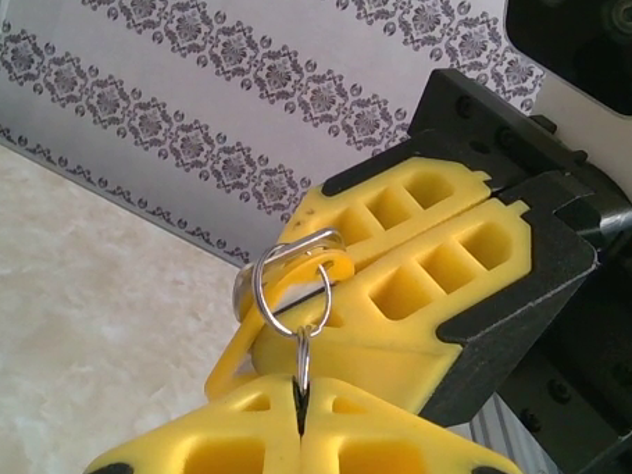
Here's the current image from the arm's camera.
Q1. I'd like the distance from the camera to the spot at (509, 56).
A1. The camera is 60.1 centimeters from the spot at (509, 56).

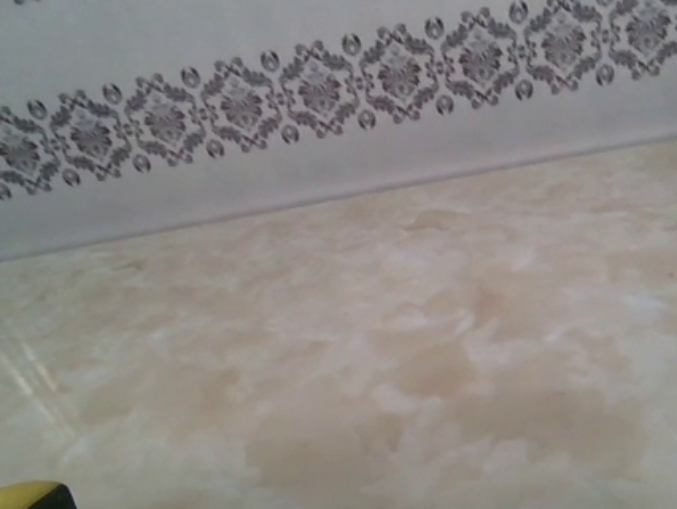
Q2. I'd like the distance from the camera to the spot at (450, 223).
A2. The camera is 40.7 centimeters from the spot at (450, 223).

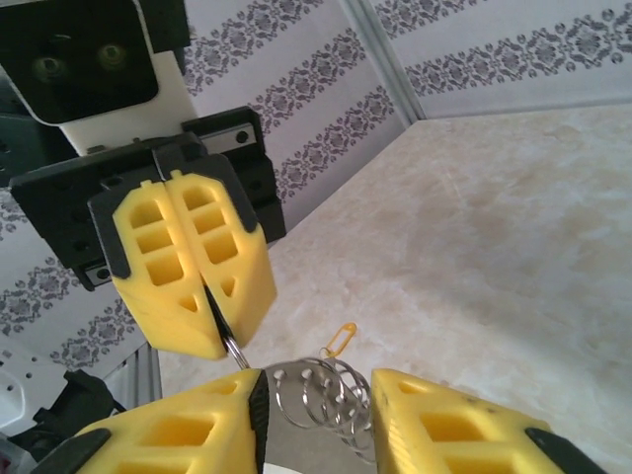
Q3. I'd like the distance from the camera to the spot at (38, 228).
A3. The camera is 14.9 centimeters from the spot at (38, 228).

